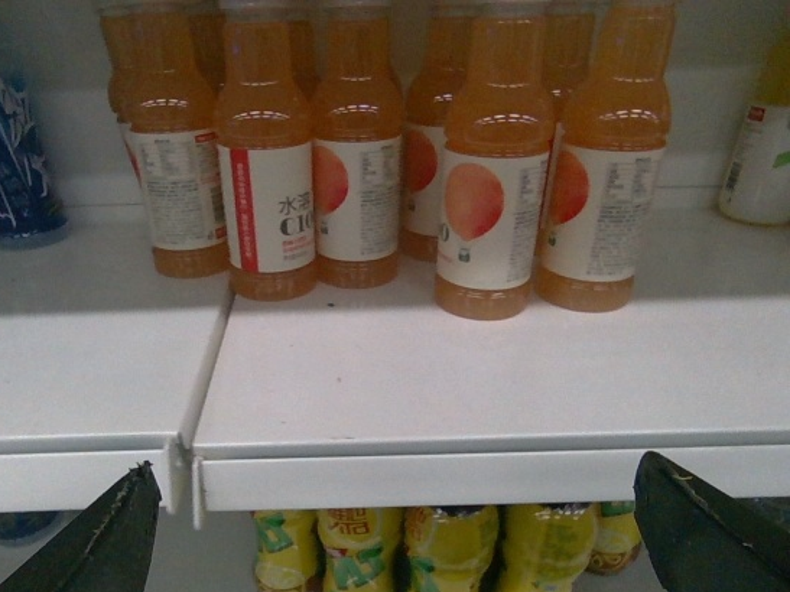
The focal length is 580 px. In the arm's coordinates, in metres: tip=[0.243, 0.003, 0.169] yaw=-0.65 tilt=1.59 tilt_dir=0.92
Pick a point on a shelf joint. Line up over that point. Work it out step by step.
Shelf joint: pixel (187, 462)
Where the gripper would land: below the picture
Gap right in the picture ≈ -0.084 m
Gap up in the picture ≈ 0.146 m
Picture right, in the arm's axes = (cos(yaw), sin(yaw)) = (cos(-0.65), sin(-0.65)) = (0.796, -0.605)
Picture up, in the arm's axes = (-sin(yaw), cos(yaw)) = (0.605, 0.796)
Move = gap right * picture right + gap up * picture up = -0.084 * (0.796, -0.605) + 0.146 * (0.605, 0.796) = (0.021, 0.167) m
Target = tip + move = (0.243, 0.003) + (0.021, 0.167) = (0.264, 0.170) m
Length of the move = sqrt(0.021^2 + 0.167^2) = 0.168 m
Already lined up (within 0.02 m)? 0.168 >= 0.02, so no
